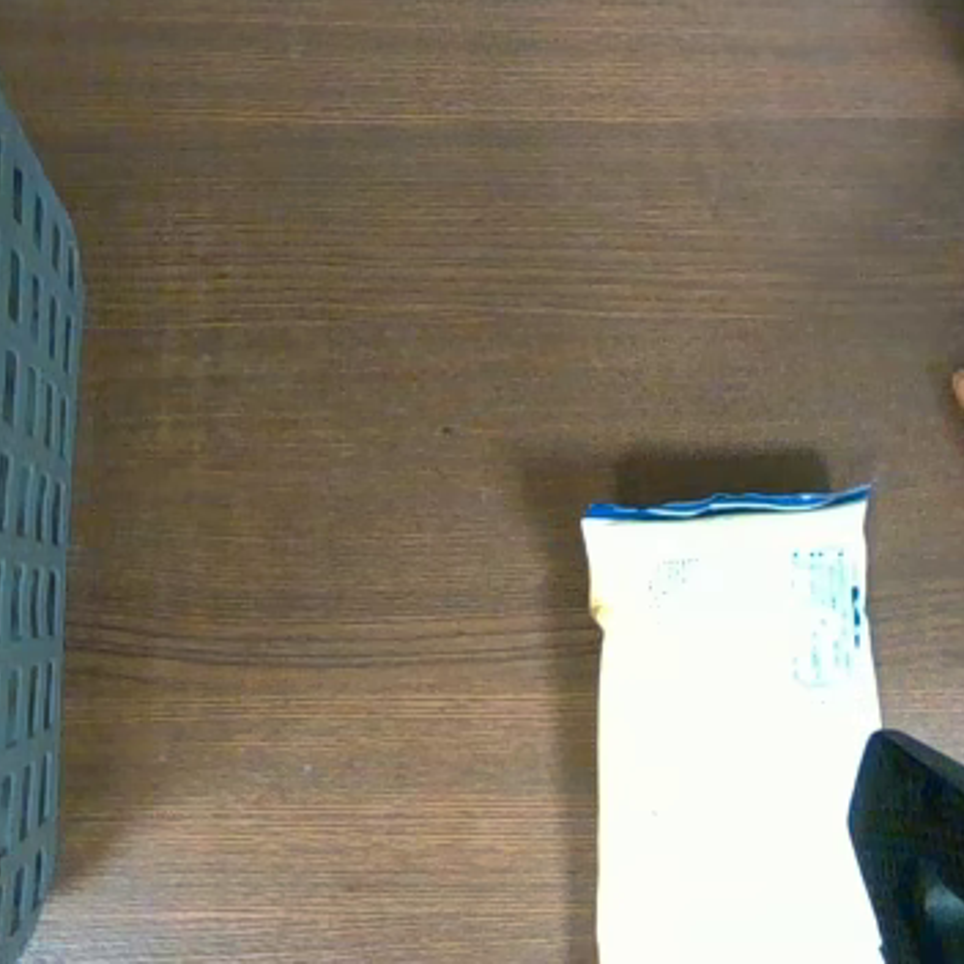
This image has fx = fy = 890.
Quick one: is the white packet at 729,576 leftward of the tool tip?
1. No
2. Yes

1. No

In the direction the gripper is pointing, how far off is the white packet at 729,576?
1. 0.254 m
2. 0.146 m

1. 0.254 m

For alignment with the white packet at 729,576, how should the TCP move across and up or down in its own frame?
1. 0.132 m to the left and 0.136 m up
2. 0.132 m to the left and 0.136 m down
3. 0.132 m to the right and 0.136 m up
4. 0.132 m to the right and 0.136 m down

4. 0.132 m to the right and 0.136 m down

